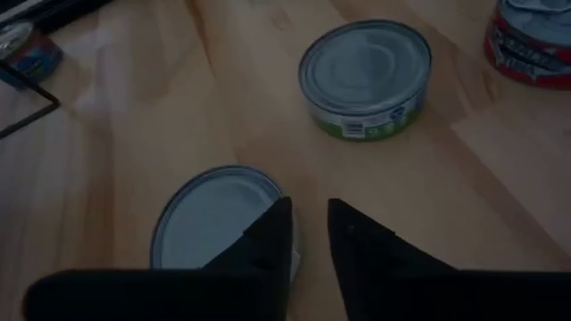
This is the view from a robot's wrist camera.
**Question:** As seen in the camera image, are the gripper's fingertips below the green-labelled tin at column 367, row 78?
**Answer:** Yes.

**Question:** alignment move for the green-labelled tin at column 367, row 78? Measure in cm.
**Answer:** 4.1 centimeters right, 4.3 centimeters up.

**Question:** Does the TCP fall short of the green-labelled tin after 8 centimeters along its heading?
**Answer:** Yes.

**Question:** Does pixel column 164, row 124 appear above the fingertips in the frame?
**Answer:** Yes.

